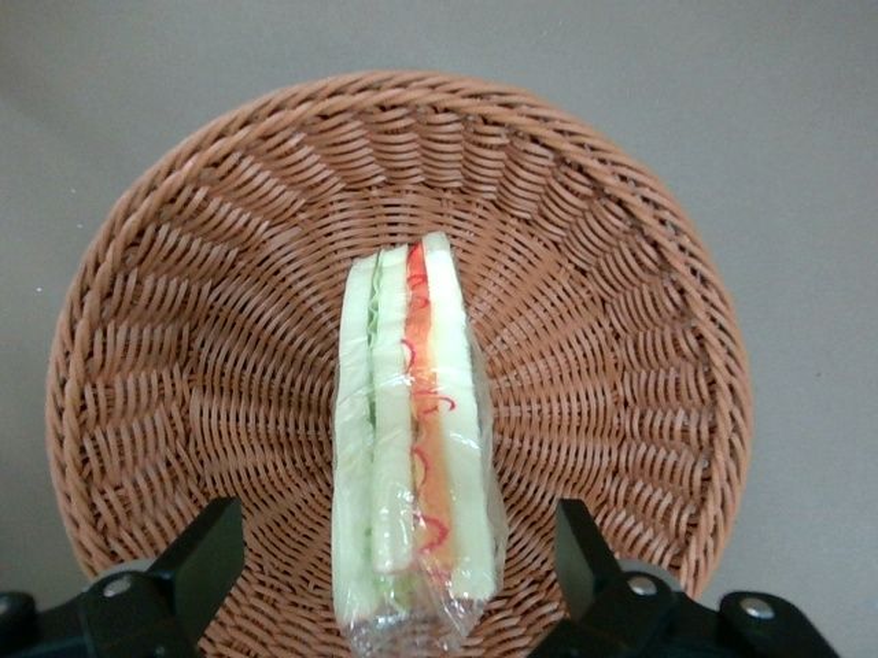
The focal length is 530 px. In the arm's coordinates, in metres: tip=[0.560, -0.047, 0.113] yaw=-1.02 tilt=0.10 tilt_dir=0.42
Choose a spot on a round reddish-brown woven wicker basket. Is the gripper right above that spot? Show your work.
Round reddish-brown woven wicker basket: at (177, 342)
Spot straight below the gripper: (403, 506)
Offset right in the image: about -0.113 m
Offset up in the image: about 0.045 m
Image right, in the arm's axes = (cos(yaw), sin(yaw)) = (cos(-1.02), sin(-1.02)) = (0.523, -0.852)
Image up, in the arm's axes = (-sin(yaw), cos(yaw)) = (0.852, 0.523)
Move = offset right * image right + offset up * image up = -0.113 * (0.523, -0.852) + 0.045 * (0.852, 0.523) = (-0.021, 0.120) m
Target = tip + move = (0.560, -0.047) + (-0.021, 0.120) = (0.539, 0.073) m
Distance to move = sqrt((-0.021)^2 + 0.120^2) = 0.122 m
Lined up (within 0.02 m)? 0.122 >= 0.02, so no
